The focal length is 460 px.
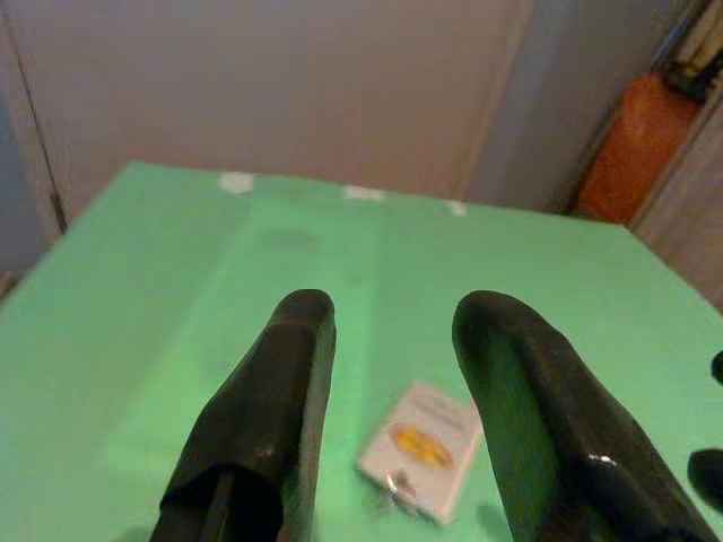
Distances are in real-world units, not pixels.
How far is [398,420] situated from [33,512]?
16.2 centimetres

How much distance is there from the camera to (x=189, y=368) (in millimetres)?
250

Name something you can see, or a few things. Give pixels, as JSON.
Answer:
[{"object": "small metal ring", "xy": [397, 486]}]

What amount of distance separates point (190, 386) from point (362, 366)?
97 mm

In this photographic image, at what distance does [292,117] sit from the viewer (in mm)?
869

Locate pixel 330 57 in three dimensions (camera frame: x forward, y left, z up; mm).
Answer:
(821, 60, 381)

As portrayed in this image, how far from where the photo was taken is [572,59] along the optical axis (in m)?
0.945

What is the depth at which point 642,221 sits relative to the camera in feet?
2.927

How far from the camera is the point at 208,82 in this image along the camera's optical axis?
0.801 m

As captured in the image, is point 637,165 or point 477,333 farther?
point 637,165

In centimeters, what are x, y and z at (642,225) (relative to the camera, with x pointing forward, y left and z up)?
(89.3, -54.4, 8.7)

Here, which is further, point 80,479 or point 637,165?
point 637,165

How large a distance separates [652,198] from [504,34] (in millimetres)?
421

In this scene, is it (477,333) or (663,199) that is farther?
(663,199)

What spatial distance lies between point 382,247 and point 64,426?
9.98 inches

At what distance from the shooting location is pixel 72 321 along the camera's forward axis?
26.4cm

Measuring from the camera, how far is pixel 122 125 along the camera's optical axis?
32.16 inches

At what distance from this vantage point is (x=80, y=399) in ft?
0.734
